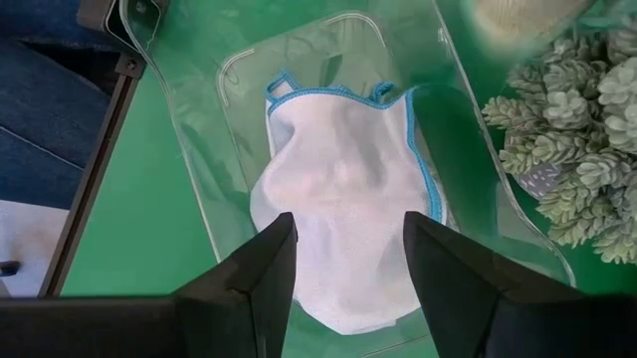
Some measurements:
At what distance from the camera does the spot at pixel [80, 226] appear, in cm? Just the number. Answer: 27.1
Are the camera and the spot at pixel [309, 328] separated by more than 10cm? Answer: yep
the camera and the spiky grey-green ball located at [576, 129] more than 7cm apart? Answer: yep
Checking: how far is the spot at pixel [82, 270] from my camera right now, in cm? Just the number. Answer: 26.8
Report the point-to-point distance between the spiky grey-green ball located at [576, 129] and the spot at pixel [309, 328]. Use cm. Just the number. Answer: 22.1
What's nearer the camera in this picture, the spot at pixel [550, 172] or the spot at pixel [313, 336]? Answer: spot at pixel [550, 172]
